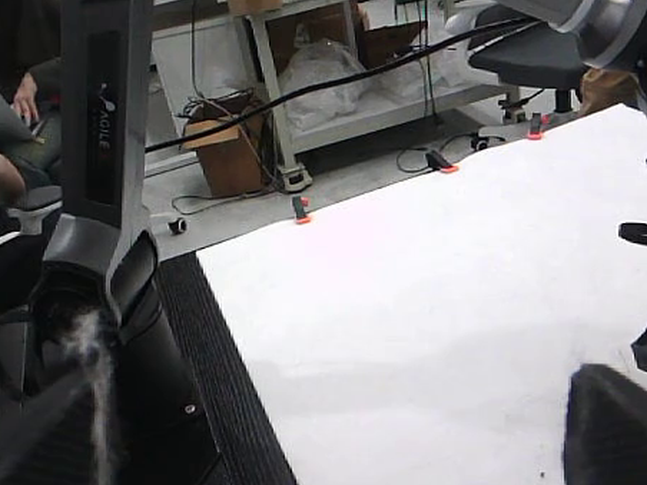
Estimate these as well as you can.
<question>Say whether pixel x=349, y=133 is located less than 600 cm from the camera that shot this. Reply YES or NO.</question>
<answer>YES</answer>
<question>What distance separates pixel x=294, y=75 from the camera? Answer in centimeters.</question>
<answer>307.1 cm</answer>
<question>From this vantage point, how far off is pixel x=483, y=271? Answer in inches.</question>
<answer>27.7 in</answer>
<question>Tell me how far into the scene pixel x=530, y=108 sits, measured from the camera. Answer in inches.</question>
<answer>120.1 in</answer>
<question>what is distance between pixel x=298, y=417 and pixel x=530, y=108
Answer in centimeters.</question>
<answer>274.1 cm</answer>
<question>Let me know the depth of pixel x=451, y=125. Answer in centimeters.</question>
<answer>313.0 cm</answer>
